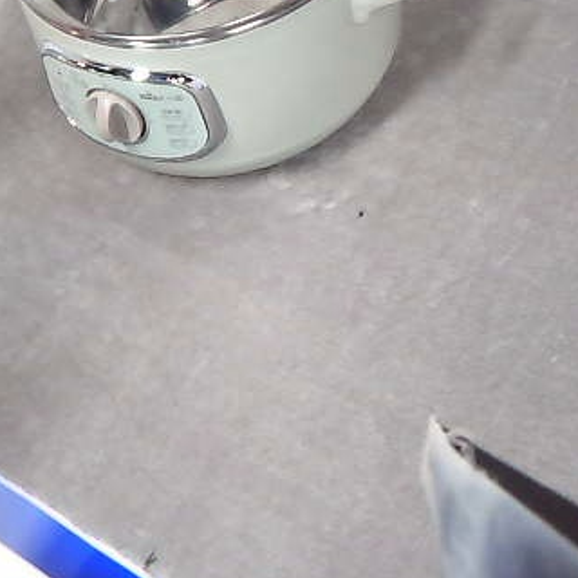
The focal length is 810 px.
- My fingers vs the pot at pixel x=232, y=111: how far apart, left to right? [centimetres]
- right: 1.4 centimetres
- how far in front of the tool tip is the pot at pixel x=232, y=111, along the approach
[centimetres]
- ~36.6 centimetres
